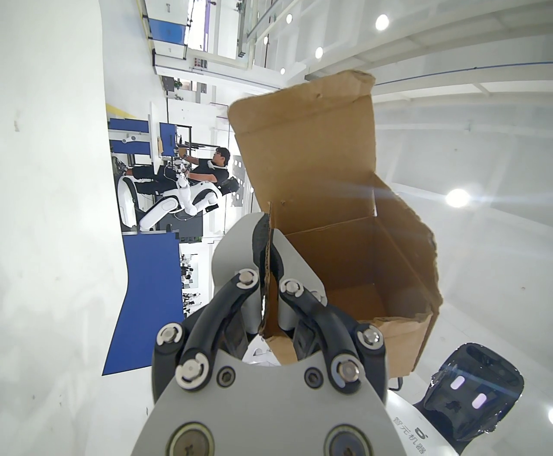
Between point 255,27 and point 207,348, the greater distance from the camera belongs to point 255,27.
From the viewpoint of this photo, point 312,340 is 77 mm away.
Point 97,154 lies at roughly 354 mm from the camera.
